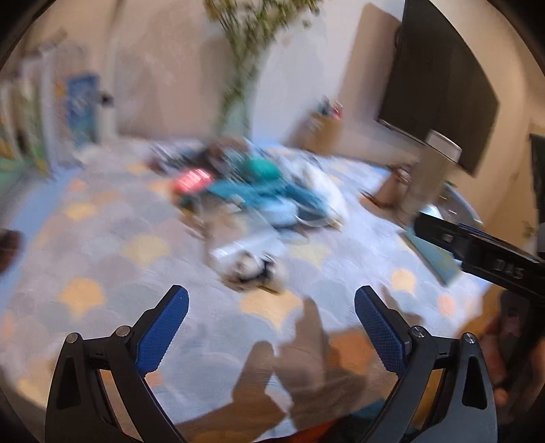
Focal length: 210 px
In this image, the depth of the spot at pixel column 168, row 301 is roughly 9cm.
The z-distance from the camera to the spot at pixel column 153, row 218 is 25cm.
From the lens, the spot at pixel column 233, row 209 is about 22cm away.
